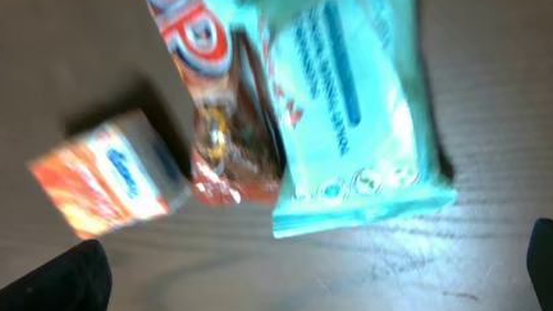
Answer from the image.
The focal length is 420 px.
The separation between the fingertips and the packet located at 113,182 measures 150 mm.
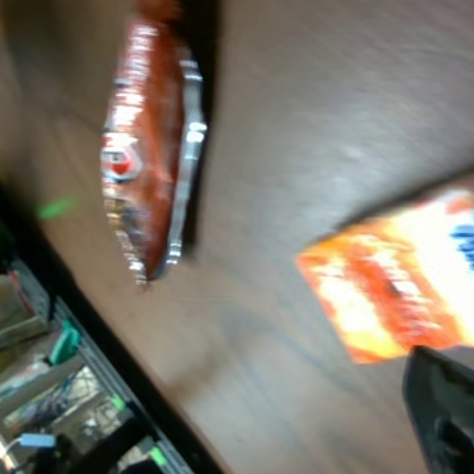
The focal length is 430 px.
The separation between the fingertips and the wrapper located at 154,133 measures 148 mm.
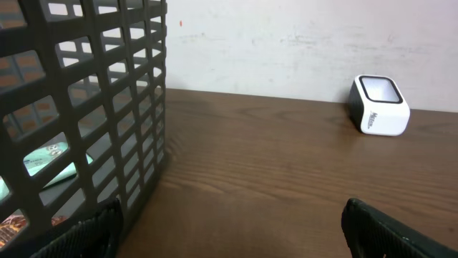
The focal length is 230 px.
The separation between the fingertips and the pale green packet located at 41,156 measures 321 mm.
